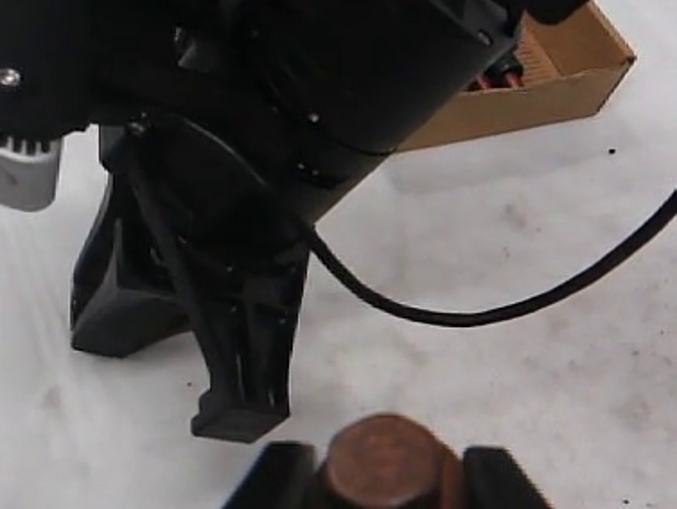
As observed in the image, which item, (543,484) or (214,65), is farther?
(543,484)

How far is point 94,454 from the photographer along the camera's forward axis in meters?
0.31

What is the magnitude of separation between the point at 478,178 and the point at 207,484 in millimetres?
206

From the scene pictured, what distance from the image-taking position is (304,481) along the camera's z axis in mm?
105

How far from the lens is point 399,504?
0.10 meters

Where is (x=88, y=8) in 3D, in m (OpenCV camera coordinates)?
(-0.058, -0.058, 0.213)

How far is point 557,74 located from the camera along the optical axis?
0.50m

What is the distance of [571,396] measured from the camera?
1.197 ft

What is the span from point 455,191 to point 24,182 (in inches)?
9.85

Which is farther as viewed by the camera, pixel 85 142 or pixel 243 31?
pixel 85 142

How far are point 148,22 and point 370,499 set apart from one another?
15.7 centimetres

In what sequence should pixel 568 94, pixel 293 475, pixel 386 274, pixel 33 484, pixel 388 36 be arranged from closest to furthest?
pixel 293 475
pixel 388 36
pixel 33 484
pixel 386 274
pixel 568 94

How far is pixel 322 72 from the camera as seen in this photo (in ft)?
0.71

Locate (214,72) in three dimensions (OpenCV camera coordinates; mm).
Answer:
(-31, -46, 228)

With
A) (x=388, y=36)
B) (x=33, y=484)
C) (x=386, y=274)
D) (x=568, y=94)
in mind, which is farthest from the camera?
(x=568, y=94)

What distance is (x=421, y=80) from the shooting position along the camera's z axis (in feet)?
0.70

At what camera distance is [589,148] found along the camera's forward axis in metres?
0.47

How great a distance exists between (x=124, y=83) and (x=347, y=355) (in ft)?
0.56

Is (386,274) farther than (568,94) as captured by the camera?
No

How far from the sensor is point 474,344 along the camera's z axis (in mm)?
371

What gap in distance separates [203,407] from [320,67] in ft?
0.32

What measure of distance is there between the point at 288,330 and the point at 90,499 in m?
0.10

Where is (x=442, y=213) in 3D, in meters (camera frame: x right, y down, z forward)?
(0.049, -0.019, 0.414)
